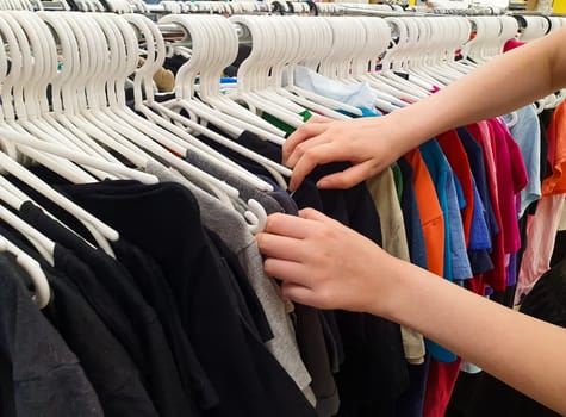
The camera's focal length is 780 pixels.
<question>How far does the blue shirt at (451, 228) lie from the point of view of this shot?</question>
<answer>Roughly 1.63m.</answer>
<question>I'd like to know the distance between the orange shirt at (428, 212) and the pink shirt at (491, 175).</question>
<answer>That's roughly 0.30m.</answer>
